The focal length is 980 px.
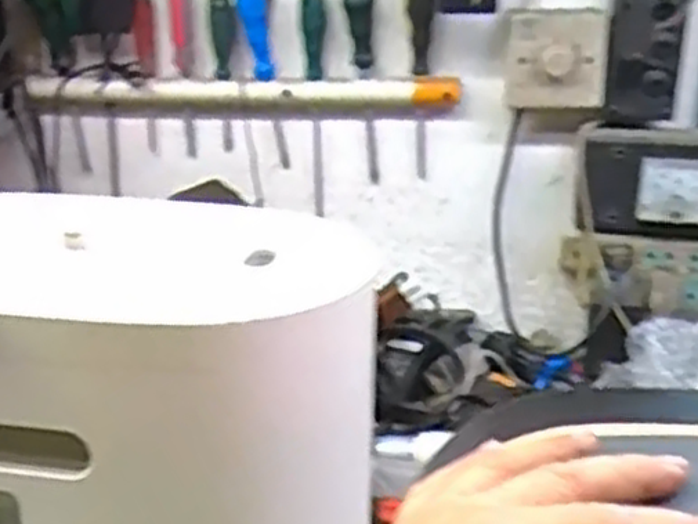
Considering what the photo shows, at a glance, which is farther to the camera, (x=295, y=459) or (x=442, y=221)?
(x=442, y=221)

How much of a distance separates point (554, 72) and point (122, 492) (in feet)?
1.911

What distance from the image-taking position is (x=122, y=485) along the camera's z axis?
1.690 ft

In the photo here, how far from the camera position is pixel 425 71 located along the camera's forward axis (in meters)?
0.971

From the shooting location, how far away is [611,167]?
3.004 feet

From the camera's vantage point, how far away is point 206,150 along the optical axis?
103.7 centimetres

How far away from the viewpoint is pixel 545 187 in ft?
3.251

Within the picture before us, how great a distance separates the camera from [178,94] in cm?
98.8

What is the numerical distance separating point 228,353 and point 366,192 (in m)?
0.543

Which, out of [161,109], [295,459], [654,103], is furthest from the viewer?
[161,109]

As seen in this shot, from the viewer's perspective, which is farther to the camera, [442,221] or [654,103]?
[442,221]

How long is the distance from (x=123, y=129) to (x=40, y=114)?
3.43 inches

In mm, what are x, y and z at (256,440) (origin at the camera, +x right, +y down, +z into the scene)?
(-50, 95, 526)

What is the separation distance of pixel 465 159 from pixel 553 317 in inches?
7.46

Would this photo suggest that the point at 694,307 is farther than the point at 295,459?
Yes

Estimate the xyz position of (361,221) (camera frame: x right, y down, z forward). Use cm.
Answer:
(1.3, -4.1, 101.5)

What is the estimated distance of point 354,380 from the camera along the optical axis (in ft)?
1.803

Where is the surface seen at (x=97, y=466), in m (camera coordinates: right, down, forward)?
(-0.130, 0.106, 0.506)

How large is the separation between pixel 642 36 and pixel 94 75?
1.760 ft

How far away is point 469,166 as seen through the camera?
100.5 cm

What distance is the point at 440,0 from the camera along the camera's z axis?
90.3cm

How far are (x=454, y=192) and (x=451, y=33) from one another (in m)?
0.164

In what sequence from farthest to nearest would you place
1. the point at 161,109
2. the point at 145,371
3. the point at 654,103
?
the point at 161,109 → the point at 654,103 → the point at 145,371
